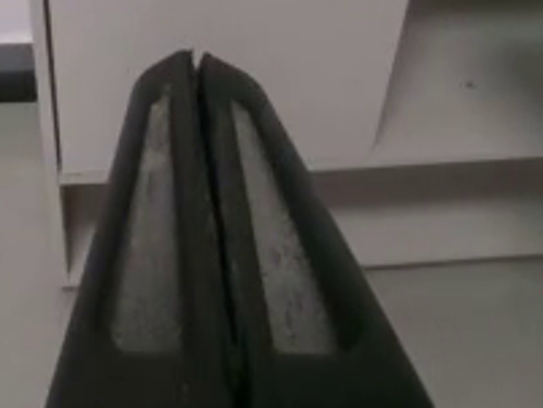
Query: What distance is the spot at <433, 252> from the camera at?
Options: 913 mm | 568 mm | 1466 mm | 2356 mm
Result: 913 mm
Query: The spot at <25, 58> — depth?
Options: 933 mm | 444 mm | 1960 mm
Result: 933 mm
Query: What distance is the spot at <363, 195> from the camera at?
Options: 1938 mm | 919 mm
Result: 919 mm
